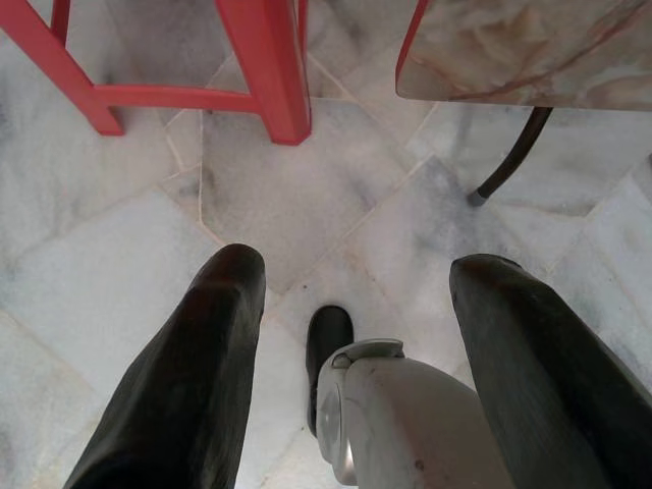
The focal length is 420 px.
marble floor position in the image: (x=306, y=195)
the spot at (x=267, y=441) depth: 61 centimetres
